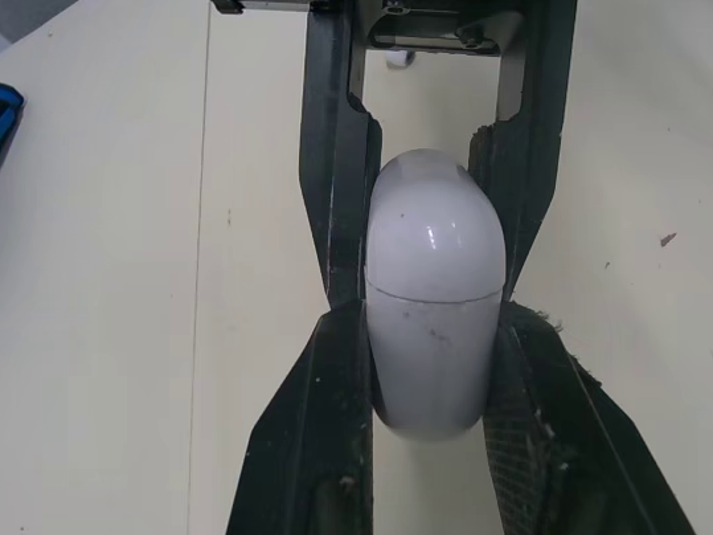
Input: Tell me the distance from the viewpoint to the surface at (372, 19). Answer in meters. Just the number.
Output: 0.110
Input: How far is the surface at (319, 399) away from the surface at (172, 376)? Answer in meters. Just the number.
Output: 0.231
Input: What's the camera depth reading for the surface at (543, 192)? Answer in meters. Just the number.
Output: 0.101
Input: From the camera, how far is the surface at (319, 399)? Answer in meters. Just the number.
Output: 0.065
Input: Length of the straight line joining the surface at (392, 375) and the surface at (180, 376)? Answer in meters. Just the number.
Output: 0.220
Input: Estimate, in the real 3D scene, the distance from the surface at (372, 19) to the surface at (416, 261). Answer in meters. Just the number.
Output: 0.064
